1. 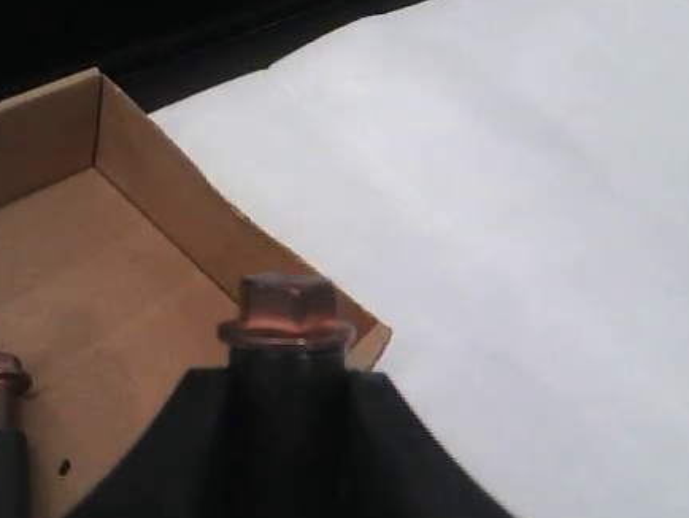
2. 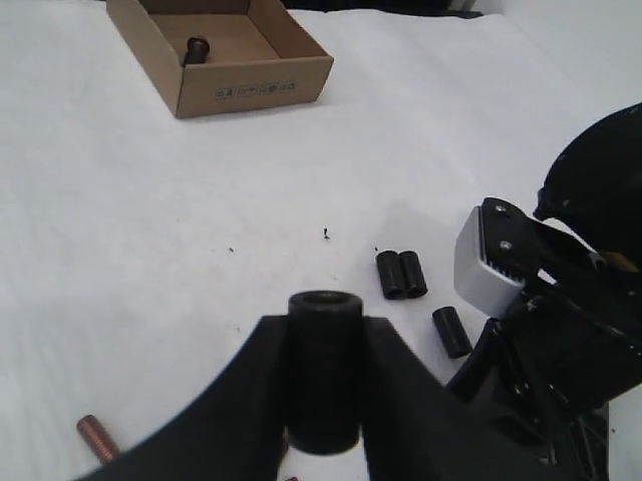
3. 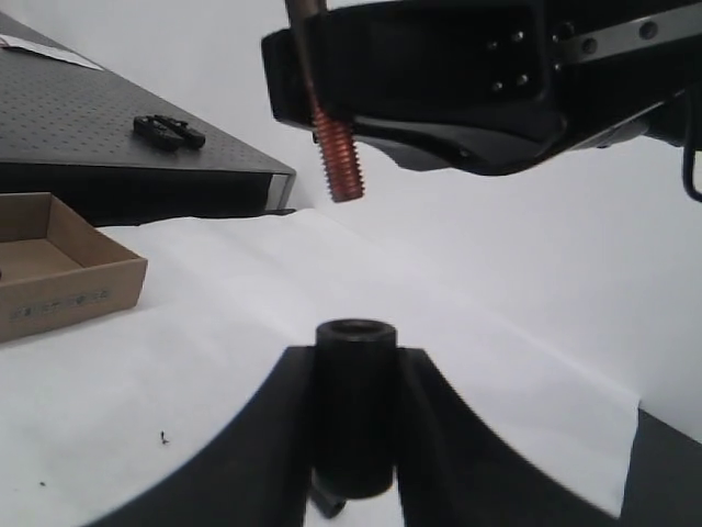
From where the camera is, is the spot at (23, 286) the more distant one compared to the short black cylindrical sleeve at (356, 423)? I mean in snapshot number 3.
yes
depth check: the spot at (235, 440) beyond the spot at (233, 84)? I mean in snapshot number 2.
no
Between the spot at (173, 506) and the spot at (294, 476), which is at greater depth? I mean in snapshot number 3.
spot at (294, 476)
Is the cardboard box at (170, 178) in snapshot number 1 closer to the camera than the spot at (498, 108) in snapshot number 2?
yes
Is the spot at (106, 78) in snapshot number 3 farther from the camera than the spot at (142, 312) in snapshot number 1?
yes
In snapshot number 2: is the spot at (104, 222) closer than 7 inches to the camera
no
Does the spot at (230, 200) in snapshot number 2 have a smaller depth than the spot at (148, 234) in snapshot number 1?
no
